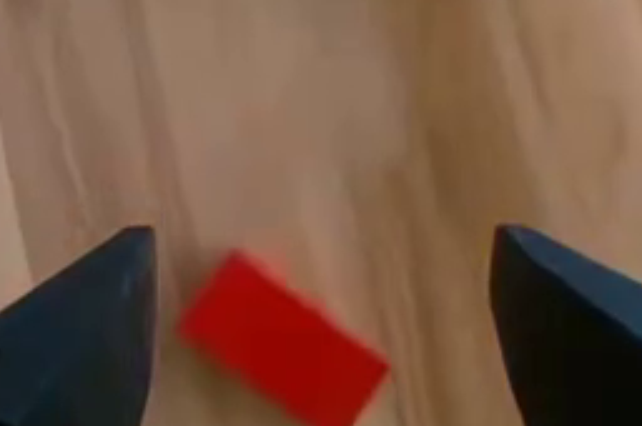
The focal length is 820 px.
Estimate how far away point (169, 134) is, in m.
0.27
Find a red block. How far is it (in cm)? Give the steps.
Location: (254, 327)
Endpoints: (206, 289), (365, 403)
Span in the image = √((365 - 206)² + (403 - 289)²) = 196 px
Physical span ≈ 5.9 cm
Depth = focal length × physical span / span in the image = 820 × 5.9 / 196 = 24.7 cm
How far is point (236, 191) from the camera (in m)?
0.27
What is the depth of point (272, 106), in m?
0.27
